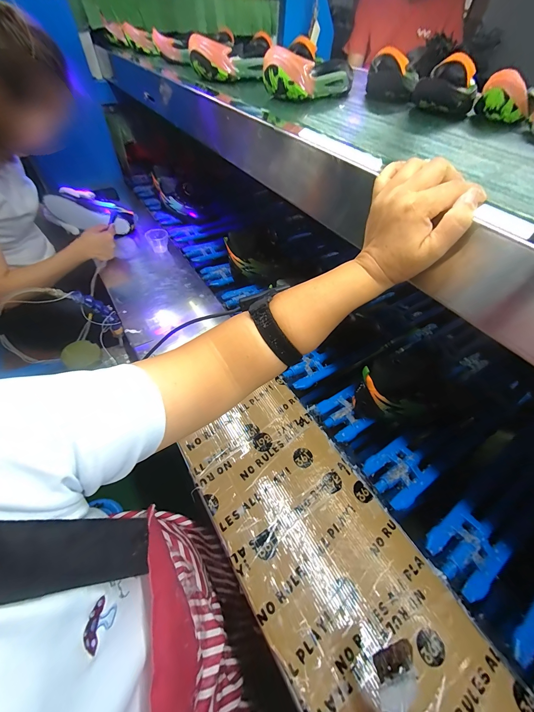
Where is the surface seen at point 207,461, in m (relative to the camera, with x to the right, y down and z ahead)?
(-0.101, 0.180, 0.463)

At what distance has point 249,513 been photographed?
0.42m

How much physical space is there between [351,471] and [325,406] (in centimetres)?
15.4

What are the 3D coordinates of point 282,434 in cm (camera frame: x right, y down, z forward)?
(2.8, 14.3, 49.8)

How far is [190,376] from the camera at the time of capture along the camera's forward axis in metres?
0.25

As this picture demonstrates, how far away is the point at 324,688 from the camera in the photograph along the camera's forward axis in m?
0.32

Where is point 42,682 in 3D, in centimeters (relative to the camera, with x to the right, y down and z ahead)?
(-11.9, 17.3, 14.5)

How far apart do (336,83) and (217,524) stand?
2.726ft

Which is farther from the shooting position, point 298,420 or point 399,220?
point 298,420

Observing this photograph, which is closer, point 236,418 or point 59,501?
point 59,501

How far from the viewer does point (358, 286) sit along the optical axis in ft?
0.90

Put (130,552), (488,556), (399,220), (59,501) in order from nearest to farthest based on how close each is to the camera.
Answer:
(59,501) → (130,552) → (399,220) → (488,556)

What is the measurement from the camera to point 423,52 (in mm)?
911

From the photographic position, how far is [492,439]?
0.62m

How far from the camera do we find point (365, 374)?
50.1 centimetres

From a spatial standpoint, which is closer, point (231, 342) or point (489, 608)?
point (231, 342)

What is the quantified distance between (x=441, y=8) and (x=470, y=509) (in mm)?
1902

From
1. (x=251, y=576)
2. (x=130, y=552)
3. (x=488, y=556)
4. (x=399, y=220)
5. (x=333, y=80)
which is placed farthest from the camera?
(x=333, y=80)

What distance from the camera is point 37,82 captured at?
0.54 metres

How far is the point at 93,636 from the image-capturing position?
17.8cm

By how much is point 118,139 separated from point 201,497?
1.34 meters

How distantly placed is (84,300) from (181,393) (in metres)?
0.45

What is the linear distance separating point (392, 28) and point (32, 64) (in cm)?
153.7
